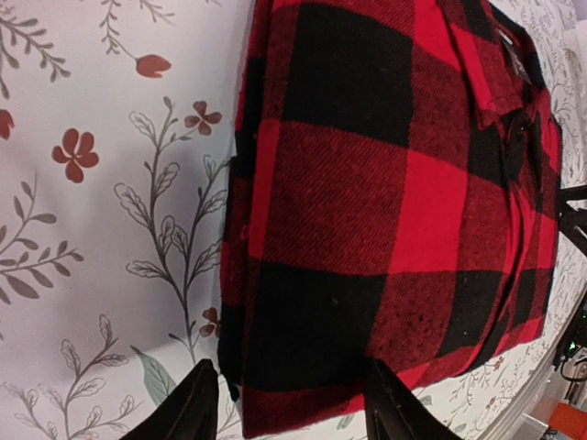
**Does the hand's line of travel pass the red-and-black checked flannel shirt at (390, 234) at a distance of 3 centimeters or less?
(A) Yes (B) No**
(B)

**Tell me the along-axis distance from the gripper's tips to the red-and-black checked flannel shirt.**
1.7 centimeters

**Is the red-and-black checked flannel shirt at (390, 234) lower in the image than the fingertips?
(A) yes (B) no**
(B)

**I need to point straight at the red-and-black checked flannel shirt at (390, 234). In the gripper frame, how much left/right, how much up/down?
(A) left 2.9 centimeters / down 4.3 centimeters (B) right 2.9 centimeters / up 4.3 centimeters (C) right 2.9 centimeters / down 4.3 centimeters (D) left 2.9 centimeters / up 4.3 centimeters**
(B)

